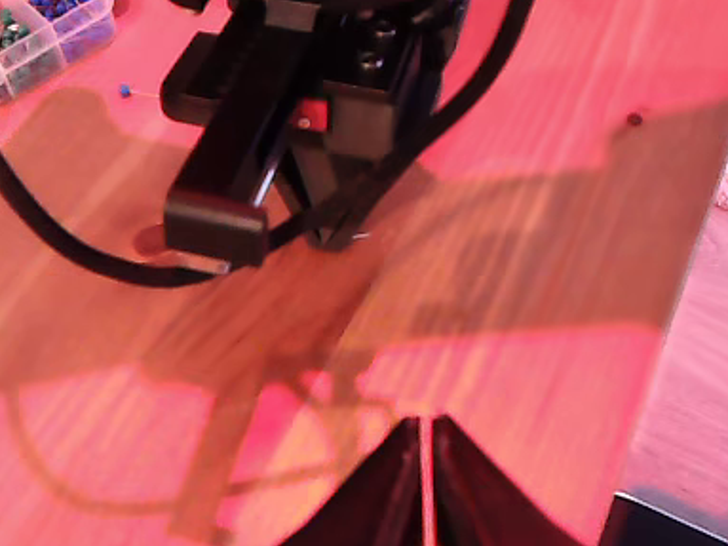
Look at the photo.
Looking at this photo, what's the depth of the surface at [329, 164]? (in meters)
0.224

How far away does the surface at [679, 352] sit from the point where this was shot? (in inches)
42.2

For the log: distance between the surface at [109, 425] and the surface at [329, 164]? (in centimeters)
9.1

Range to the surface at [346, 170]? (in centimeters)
22.5

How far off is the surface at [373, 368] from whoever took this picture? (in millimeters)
245

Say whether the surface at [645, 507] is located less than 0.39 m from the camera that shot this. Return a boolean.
false

